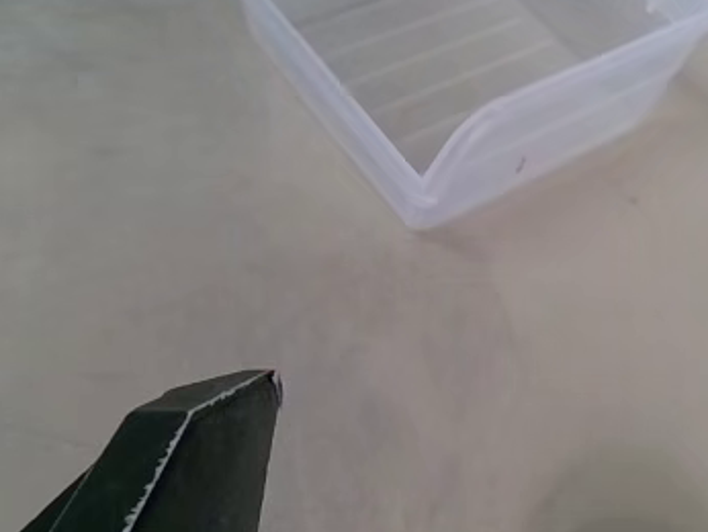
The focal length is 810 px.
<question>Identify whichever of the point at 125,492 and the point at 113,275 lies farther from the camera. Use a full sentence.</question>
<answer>Depth comparison of the point at 125,492 and the point at 113,275: the farther is the point at 113,275.</answer>
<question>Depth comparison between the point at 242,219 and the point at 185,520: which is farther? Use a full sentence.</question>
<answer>Given the point at 242,219 and the point at 185,520, the farther one from the lens is the point at 242,219.</answer>
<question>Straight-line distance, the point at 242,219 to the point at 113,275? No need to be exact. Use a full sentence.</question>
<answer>The point at 242,219 and the point at 113,275 sit about 4 centimeters from each other.</answer>
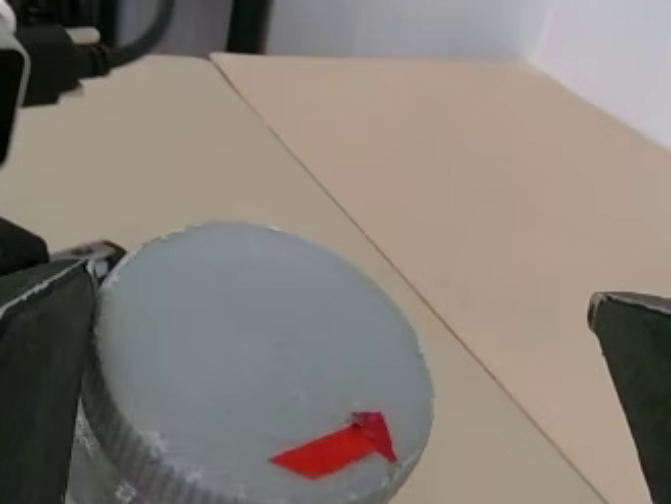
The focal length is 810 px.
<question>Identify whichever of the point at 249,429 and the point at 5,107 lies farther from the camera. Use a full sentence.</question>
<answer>Depth comparison of the point at 249,429 and the point at 5,107: the farther is the point at 5,107.</answer>
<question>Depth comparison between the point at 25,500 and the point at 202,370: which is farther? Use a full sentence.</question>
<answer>Given the point at 25,500 and the point at 202,370, the farther one from the lens is the point at 202,370.</answer>
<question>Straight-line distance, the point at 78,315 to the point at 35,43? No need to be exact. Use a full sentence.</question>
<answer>The point at 78,315 and the point at 35,43 sit about 14 centimeters from each other.</answer>
